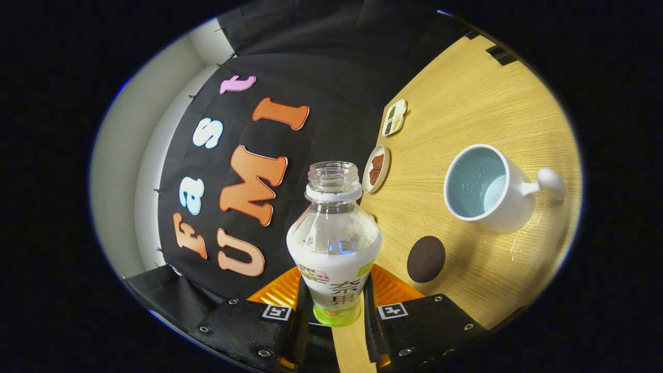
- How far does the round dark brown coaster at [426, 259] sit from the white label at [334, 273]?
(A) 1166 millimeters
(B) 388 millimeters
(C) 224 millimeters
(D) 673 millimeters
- C
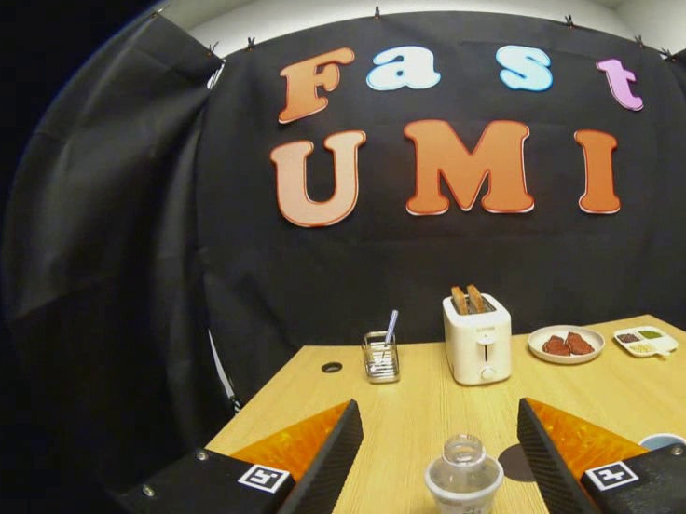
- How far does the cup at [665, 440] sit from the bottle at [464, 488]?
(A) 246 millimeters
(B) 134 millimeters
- A
